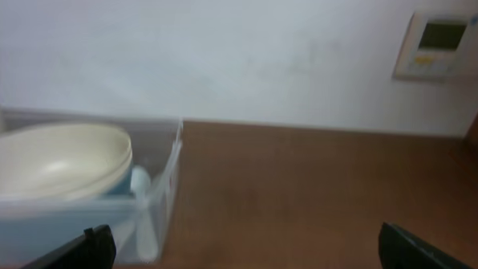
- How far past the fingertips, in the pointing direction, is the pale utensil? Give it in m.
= 0.115
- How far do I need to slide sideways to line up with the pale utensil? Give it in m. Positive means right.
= -0.086
